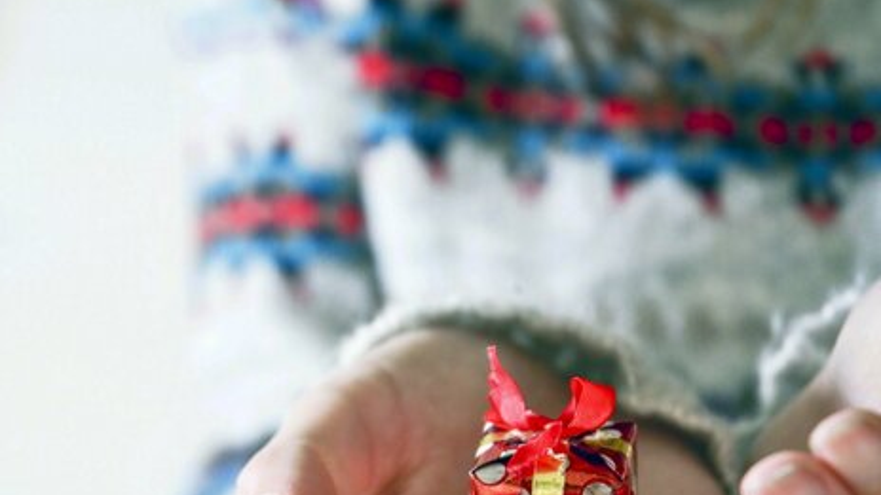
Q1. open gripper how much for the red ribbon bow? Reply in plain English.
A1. I'd estimate 2.2 cm.

